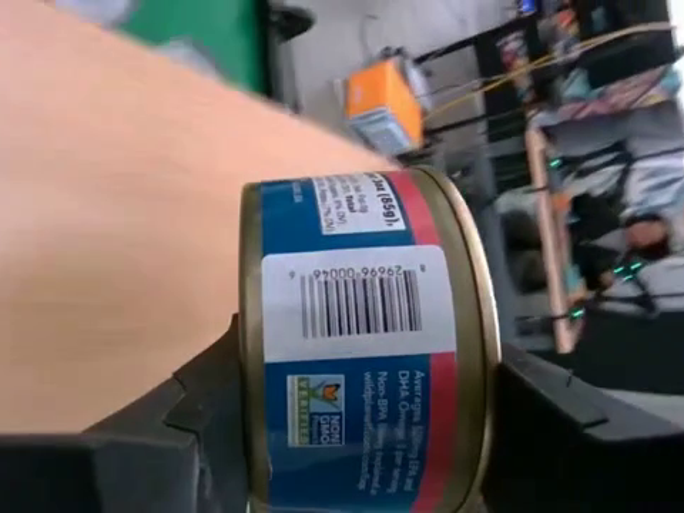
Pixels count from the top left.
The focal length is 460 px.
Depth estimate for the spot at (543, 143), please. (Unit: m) Roughly 2.771 m from the viewpoint.
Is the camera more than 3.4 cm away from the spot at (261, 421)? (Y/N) Y
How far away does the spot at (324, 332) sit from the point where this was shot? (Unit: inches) Approximately 3.1 in.
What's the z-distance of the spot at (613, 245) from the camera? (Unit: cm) Around 313.7 cm.
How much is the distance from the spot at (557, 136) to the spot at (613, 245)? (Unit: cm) Roughly 93.8 cm.
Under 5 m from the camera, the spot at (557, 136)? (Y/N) Y
